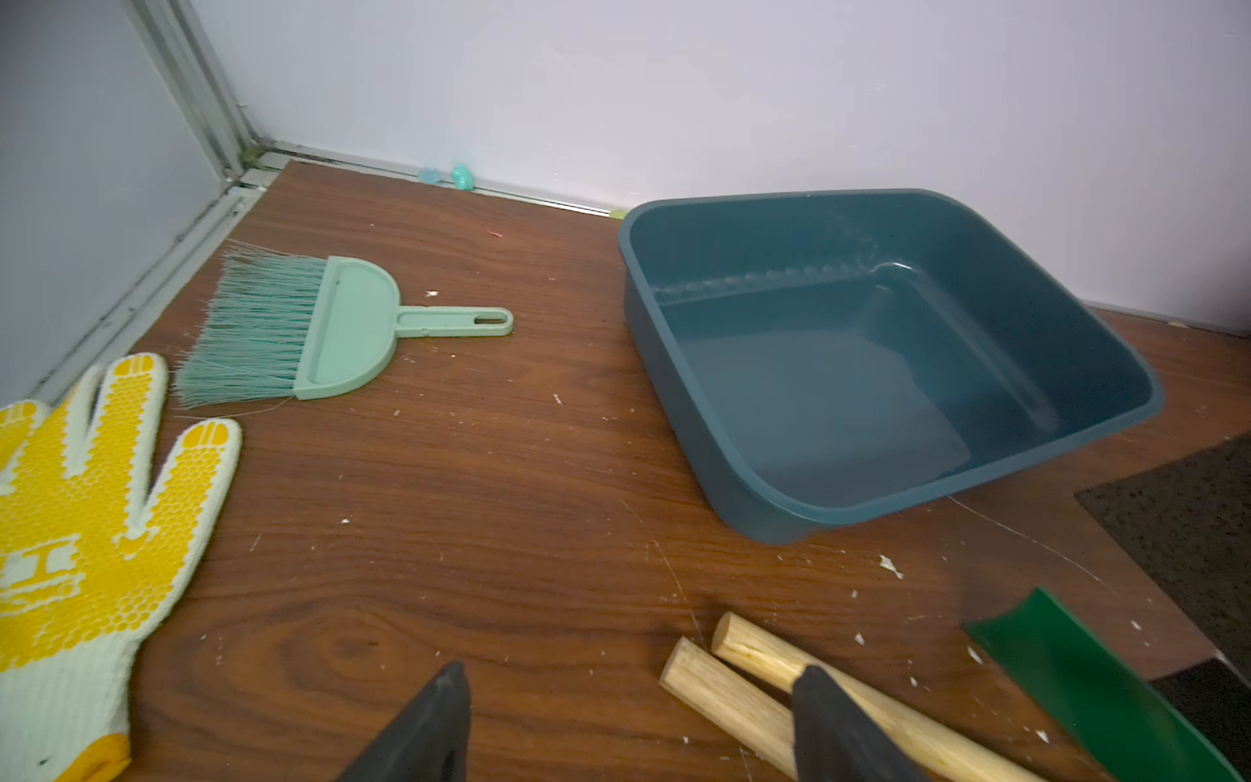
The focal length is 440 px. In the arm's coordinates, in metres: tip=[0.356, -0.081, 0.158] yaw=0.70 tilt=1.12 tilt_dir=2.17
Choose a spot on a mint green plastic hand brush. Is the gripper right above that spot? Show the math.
Mint green plastic hand brush: at (326, 332)
Going straight down, the gripper lands at: (568, 730)
Gap right in the image ≈ -0.180 m
Gap up in the image ≈ 0.207 m
Image right, in the arm's axes = (cos(yaw), sin(yaw)) = (cos(0.70), sin(0.70)) = (0.765, 0.644)
Image up, in the arm's axes = (-sin(yaw), cos(yaw)) = (-0.644, 0.765)
Move = gap right × image right + gap up × image up = -0.180 × (0.765, 0.644) + 0.207 × (-0.644, 0.765) = (-0.271, 0.042) m
New position = tip + move = (0.356, -0.081) + (-0.271, 0.042) = (0.085, -0.039) m
Distance to move = √((-0.271)² + 0.042²) = 0.274 m
Lined up (within 0.02 m)? 0.274 ≥ 0.02, so no
